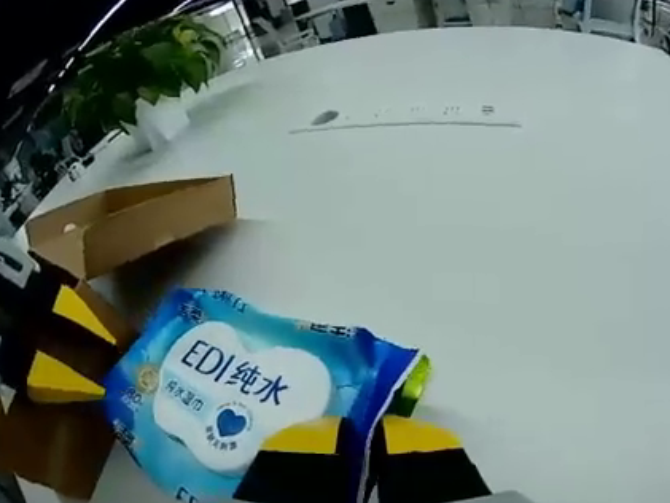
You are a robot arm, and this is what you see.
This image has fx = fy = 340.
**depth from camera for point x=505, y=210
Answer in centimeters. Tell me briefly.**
Close to 22.1 cm.

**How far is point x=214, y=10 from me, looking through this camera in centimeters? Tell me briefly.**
470.0 cm, roughly.

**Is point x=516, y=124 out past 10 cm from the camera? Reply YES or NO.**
YES

